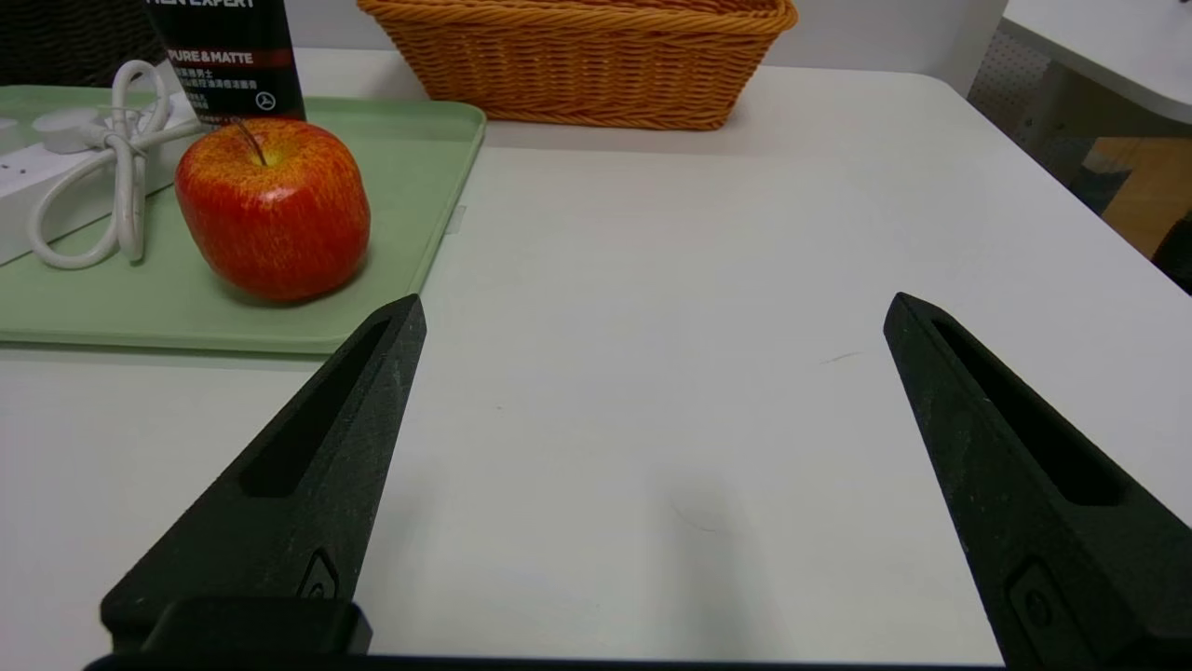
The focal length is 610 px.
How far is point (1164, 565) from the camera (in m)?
0.064
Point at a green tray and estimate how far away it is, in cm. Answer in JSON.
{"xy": [159, 304], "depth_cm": 28.5}
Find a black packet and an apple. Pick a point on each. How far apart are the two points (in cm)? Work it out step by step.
Black packet: pixel (225, 35), depth ≈ 29.9 cm
Apple: pixel (266, 178), depth ≈ 24.5 cm
Offset in the image plane ≈ 10.0 cm
Depth offset = 29.9 - 24.5 = 5.4 cm
Total distance = √(offset in the image plane² + depth offset²) = √(10.0² + 5.4²) = 11.4 cm
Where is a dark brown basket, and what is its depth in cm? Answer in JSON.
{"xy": [68, 38], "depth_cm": 44.0}
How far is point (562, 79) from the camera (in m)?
0.426
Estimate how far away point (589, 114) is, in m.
0.452
